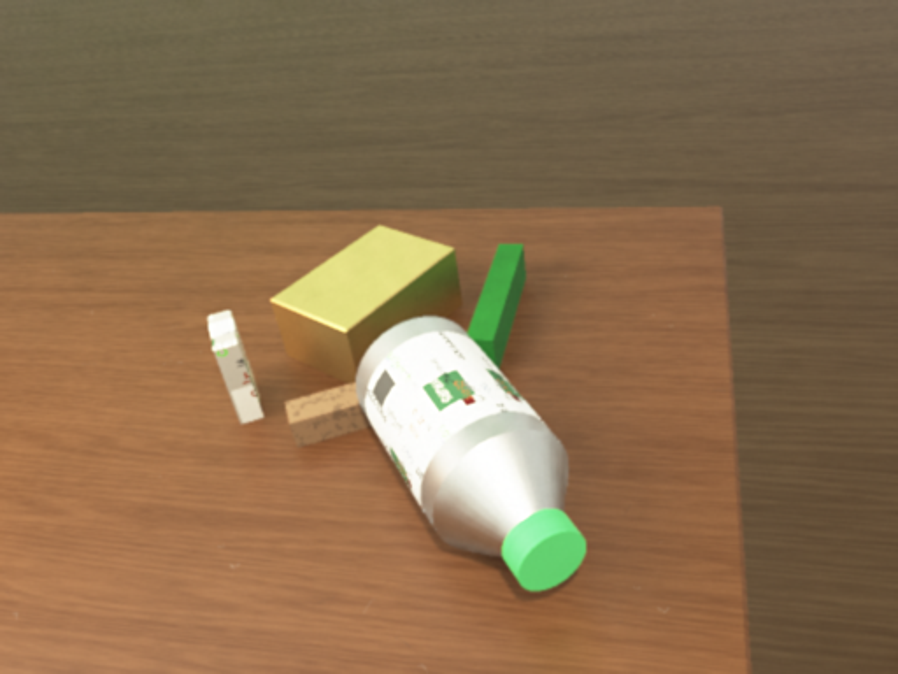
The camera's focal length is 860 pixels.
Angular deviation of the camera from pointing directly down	54 deg
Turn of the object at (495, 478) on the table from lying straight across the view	65 deg
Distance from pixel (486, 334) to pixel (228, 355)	14 centimetres
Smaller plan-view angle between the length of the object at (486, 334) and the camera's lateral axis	76 deg
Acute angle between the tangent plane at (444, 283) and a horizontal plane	90 deg
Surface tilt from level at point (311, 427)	89 deg
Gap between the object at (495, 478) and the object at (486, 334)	2 centimetres
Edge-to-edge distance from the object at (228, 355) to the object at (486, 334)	12 centimetres
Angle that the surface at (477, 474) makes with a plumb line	46 deg
